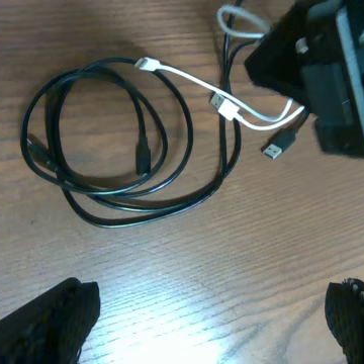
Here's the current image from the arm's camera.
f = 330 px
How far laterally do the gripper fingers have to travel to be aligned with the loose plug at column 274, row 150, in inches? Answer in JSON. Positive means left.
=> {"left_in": -2.2}
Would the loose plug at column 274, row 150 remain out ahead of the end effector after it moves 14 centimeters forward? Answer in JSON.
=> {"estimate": true}
